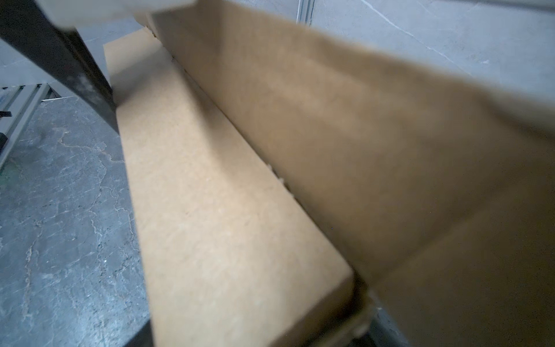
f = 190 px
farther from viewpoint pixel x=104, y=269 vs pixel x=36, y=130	pixel x=36, y=130
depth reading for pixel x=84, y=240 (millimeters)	224
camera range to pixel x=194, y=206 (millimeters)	64
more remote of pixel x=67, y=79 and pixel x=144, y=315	pixel x=144, y=315
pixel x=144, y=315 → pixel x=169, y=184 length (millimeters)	180
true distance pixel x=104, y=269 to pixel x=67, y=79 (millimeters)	193
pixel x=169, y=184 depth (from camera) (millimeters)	70
